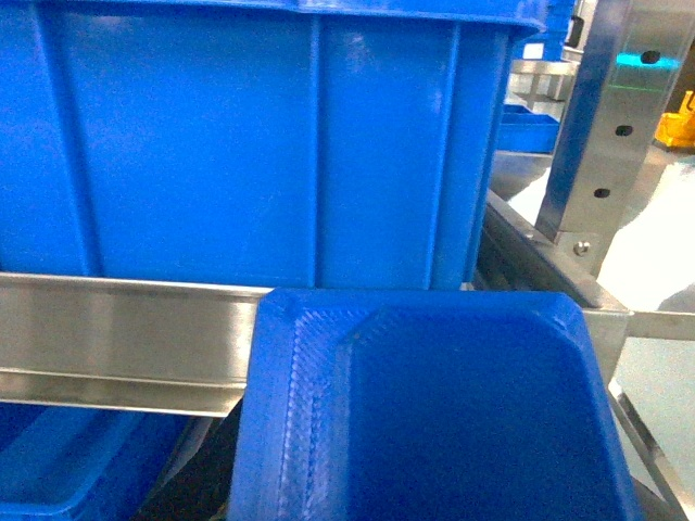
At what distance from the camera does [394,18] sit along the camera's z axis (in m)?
0.187

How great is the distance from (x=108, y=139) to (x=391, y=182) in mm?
147

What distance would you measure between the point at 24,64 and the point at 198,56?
0.085m

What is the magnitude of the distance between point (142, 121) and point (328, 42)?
101mm

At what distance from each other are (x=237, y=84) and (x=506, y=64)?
132mm

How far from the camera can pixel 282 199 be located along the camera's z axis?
0.761 feet

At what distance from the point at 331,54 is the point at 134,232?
0.144 metres

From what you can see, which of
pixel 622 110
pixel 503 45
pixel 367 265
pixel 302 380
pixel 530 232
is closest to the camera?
pixel 302 380

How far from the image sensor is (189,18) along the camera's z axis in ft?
0.638

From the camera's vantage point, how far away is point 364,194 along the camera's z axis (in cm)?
23.0

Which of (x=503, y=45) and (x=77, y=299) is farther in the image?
(x=77, y=299)

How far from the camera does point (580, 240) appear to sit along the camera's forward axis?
0.365 meters

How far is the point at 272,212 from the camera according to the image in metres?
0.236

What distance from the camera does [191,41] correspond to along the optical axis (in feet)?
0.653

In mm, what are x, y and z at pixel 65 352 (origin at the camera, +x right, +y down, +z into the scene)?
(-182, 50, 272)

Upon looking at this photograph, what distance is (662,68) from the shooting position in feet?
0.959

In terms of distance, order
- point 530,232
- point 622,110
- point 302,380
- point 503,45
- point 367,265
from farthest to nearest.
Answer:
point 530,232, point 622,110, point 367,265, point 503,45, point 302,380

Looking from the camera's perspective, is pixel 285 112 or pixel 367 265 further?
pixel 367 265

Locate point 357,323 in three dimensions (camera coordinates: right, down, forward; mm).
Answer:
(0, 9, 76)

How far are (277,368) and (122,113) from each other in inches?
7.99

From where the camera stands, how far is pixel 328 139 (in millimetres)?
219

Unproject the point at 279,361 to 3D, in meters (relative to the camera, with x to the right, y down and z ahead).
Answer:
(-0.013, 0.015, 0.073)
